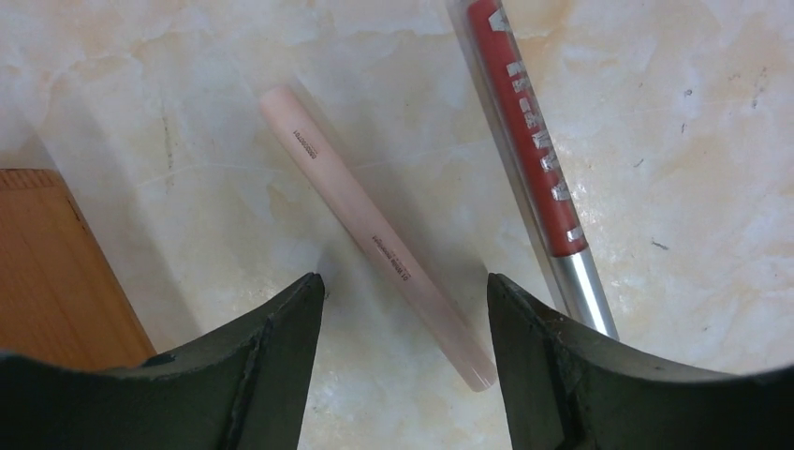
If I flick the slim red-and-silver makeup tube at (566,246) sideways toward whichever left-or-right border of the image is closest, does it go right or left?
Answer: right
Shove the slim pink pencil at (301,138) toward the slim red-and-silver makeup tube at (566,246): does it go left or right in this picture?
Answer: right
